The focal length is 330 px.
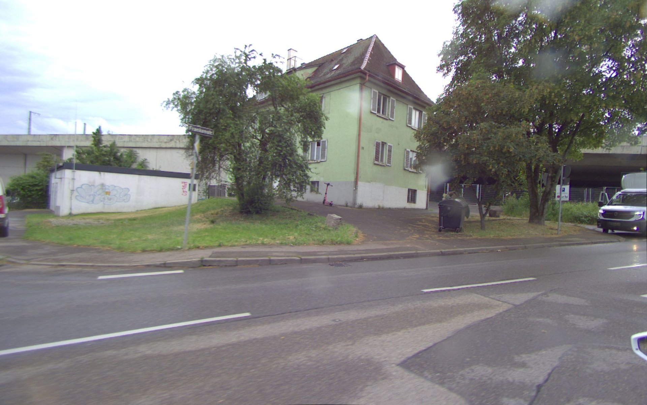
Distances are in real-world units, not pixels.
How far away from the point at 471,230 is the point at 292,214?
8016mm

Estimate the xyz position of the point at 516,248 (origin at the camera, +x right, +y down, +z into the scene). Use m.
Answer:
(6.53, 1.44, 11.39)

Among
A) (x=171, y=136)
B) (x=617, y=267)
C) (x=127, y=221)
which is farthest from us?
(x=171, y=136)

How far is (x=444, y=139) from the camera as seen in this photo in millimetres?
14919

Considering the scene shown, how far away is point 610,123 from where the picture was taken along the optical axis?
1706cm

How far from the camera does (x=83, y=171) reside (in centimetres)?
2357

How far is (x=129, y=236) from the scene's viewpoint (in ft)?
33.9

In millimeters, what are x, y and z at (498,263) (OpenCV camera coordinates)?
(4415, 1445, 8482)

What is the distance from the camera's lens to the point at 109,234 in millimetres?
10496

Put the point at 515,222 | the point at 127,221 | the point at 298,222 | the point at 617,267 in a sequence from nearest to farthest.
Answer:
1. the point at 617,267
2. the point at 298,222
3. the point at 127,221
4. the point at 515,222

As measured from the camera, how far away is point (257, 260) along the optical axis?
26.1ft

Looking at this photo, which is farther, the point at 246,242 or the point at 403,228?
the point at 403,228

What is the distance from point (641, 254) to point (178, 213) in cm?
1940

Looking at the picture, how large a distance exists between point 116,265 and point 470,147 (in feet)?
42.1

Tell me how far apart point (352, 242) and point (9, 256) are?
28.5 feet

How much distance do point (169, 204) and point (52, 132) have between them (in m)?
42.1

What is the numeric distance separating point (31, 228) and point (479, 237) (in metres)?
16.8

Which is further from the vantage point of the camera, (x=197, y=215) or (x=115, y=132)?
(x=115, y=132)

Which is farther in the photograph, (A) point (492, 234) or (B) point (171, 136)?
(B) point (171, 136)

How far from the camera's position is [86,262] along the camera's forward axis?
738cm

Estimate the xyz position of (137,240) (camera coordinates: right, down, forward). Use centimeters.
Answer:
(-544, 99, 959)

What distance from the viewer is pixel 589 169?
138ft

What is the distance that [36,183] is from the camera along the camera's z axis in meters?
32.4
